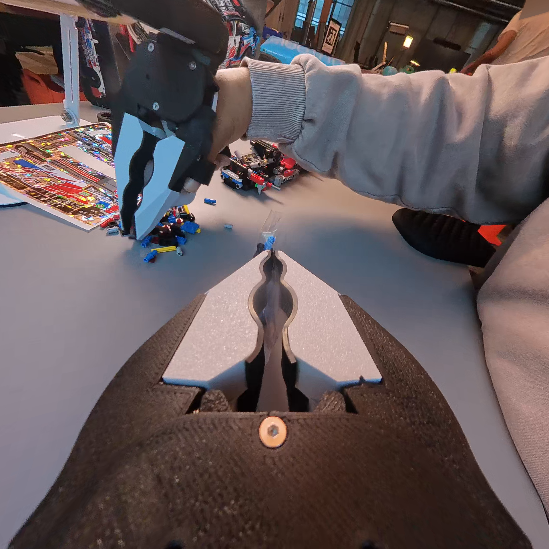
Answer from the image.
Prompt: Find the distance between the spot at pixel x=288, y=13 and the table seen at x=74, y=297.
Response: 6783 mm.

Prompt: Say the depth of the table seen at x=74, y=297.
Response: 186 mm.

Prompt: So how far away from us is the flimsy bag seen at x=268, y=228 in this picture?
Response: 308 mm.

